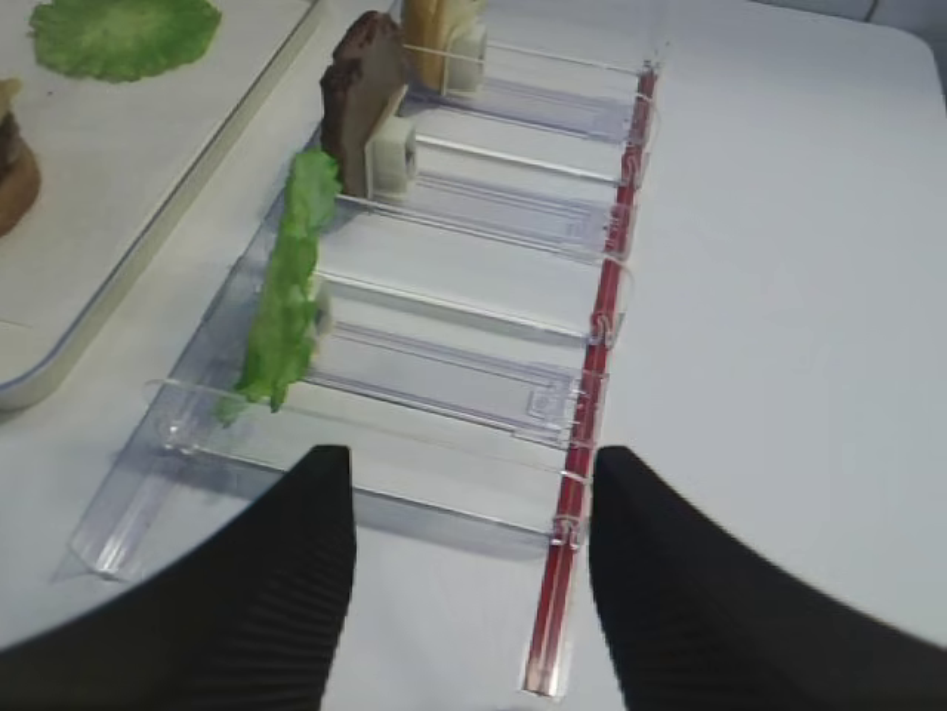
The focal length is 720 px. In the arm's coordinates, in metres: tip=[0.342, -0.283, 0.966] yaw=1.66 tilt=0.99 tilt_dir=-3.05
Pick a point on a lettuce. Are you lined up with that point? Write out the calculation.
Lettuce: at (290, 296)
Where the gripper would land if lowered straight down: (466, 677)
Gap right in the image: about -0.062 m
Gap up in the image: about 0.102 m
Image right, in the arm's axes = (cos(yaw), sin(yaw)) = (cos(1.66), sin(1.66)) = (-0.089, 0.996)
Image up, in the arm's axes = (-sin(yaw), cos(yaw)) = (-0.996, -0.089)
Move = gap right * image right + gap up * image up = -0.062 * (-0.089, 0.996) + 0.102 * (-0.996, -0.089) = (-0.096, -0.071) m
Goal = tip + move = (0.342, -0.283) + (-0.096, -0.071) = (0.246, -0.354) m
Length of the move = sqrt((-0.096)^2 + (-0.071)^2) = 0.119 m
Lined up (within 0.02 m)? 0.119 >= 0.02, so no
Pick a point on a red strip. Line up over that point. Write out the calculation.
Red strip: at (601, 356)
Where the gripper would land if lowered straight down: (466, 677)
Gap right in the image: about 0.064 m
Gap up in the image: about 0.144 m
Image right, in the arm's axes = (cos(yaw), sin(yaw)) = (cos(1.66), sin(1.66)) = (-0.089, 0.996)
Image up, in the arm's axes = (-sin(yaw), cos(yaw)) = (-0.996, -0.089)
Move = gap right * image right + gap up * image up = 0.064 * (-0.089, 0.996) + 0.144 * (-0.996, -0.089) = (-0.149, 0.051) m
Goal = tip + move = (0.342, -0.283) + (-0.149, 0.051) = (0.193, -0.232) m
Length of the move = sqrt((-0.149)^2 + 0.051^2) = 0.157 m
Lined up before the move (within 0.02 m)? 0.157 >= 0.02, so no
